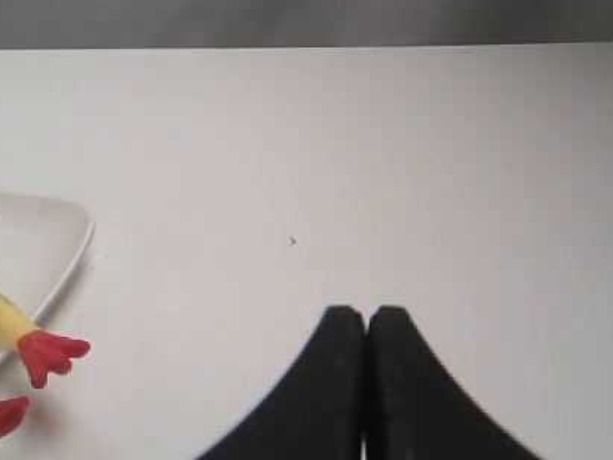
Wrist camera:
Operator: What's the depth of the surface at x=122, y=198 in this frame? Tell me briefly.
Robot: The depth of the surface at x=122, y=198 is 47.8 centimeters.
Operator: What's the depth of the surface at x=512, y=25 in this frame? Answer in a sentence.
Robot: The surface at x=512, y=25 lies at roughly 86.4 centimeters from the camera.
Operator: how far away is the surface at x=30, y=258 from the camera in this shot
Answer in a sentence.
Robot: From the lens, the surface at x=30, y=258 is about 42.6 centimeters away.
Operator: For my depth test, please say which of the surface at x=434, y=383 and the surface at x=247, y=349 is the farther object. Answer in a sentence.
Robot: Of the surface at x=434, y=383 and the surface at x=247, y=349, the one with the larger depth is the surface at x=247, y=349.
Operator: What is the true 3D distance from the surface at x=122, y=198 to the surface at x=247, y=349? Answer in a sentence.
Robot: A string stretched from the surface at x=122, y=198 to the surface at x=247, y=349 would measure 16.2 centimeters.
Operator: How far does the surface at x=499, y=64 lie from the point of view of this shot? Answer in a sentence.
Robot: Looking through the camera, the surface at x=499, y=64 is about 63.9 centimeters away.
